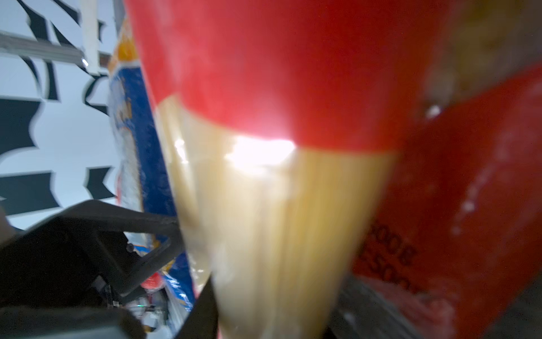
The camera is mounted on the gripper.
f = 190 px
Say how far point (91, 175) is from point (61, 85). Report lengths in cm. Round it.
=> 22 cm
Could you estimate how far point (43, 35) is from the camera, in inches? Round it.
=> 17 in
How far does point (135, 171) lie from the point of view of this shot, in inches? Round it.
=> 6 in
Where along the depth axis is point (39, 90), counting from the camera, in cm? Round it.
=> 44 cm
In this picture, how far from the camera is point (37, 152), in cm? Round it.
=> 46 cm
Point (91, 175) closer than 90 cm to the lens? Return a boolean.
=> true
